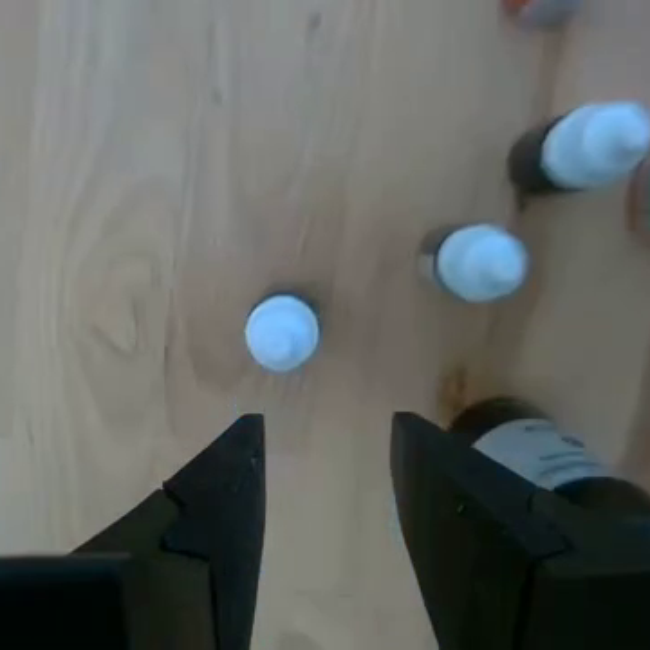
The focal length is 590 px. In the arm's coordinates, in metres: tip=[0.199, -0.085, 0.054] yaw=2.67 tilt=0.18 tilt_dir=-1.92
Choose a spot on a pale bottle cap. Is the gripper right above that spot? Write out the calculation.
Pale bottle cap: at (284, 333)
Where the gripper would land: (309, 356)
Offset right in the image ~ -0.008 m
Offset up in the image ~ 0.013 m
Image right, in the arm's axes = (cos(yaw), sin(yaw)) = (cos(2.67), sin(2.67)) = (-0.891, 0.454)
Image up, in the arm's axes = (-sin(yaw), cos(yaw)) = (-0.454, -0.891)
Move = offset right * image right + offset up * image up = -0.008 * (-0.891, 0.454) + 0.013 * (-0.454, -0.891) = (0.001, -0.015) m
Target = tip + move = (0.199, -0.085) + (0.001, -0.015) = (0.200, -0.100) m
Distance to move = sqrt(0.001**2 + (-0.015)**2) = 0.015 m
Lined up (within 0.02 m)? 0.015 < 0.02, so yes
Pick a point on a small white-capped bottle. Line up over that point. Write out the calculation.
Small white-capped bottle: at (576, 154)
Where the gripper would land: (309, 356)
Offset right in the image ~ 0.057 m
Offset up in the image ~ 0.054 m
Image right, in the arm's axes = (cos(yaw), sin(yaw)) = (cos(2.67), sin(2.67)) = (-0.891, 0.454)
Image up, in the arm's axes = (-sin(yaw), cos(yaw)) = (-0.454, -0.891)
Move = offset right * image right + offset up * image up = 0.057 * (-0.891, 0.454) + 0.054 * (-0.454, -0.891) = (-0.075, -0.022) m
Target = tip + move = (0.199, -0.085) + (-0.075, -0.022) = (0.124, -0.107) m
Distance to move = sqrt((-0.075)**2 + (-0.022)**2) = 0.078 m
Lined up before the move (within 0.02 m)? 0.078 >= 0.02, so no
